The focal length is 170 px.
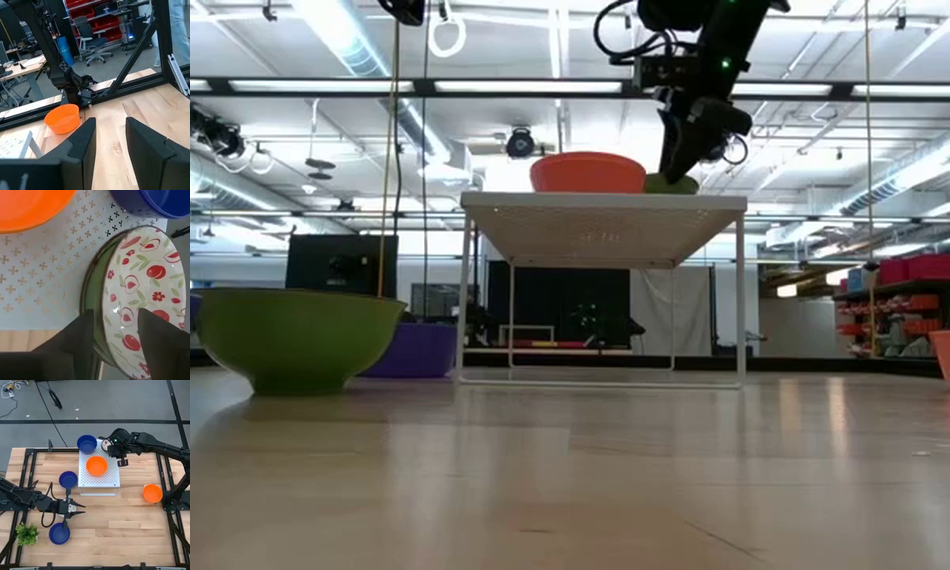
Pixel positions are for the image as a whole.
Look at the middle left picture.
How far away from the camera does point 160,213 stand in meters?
0.166

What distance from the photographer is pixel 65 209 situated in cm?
16.8

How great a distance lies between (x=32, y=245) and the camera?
6.16 inches

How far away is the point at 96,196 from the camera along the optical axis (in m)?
0.184

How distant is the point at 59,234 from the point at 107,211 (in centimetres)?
6.2

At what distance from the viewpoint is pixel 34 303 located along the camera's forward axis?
0.161 meters

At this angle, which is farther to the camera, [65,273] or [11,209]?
[65,273]

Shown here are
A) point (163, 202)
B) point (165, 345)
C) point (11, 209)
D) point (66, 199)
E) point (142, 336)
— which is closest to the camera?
point (165, 345)

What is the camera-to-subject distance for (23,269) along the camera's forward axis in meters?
0.155

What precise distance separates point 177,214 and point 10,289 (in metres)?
0.193

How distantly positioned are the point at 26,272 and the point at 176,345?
0.438 ft

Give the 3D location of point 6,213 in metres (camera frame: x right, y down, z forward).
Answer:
(-0.070, -0.056, 0.139)

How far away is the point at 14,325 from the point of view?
154 mm

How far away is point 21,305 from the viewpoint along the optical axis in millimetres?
156

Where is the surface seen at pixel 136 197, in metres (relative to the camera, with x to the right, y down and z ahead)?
(0.040, -0.083, 0.164)

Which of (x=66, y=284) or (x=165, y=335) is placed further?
(x=66, y=284)

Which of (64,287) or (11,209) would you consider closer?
(11,209)

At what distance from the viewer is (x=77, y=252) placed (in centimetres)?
17.8

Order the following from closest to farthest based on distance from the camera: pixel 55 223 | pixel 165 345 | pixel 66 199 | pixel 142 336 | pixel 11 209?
1. pixel 165 345
2. pixel 142 336
3. pixel 66 199
4. pixel 11 209
5. pixel 55 223

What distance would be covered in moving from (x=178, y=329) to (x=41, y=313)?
0.411 ft

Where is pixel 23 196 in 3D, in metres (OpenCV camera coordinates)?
(-0.058, -0.072, 0.143)

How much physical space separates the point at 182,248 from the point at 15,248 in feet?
6.775
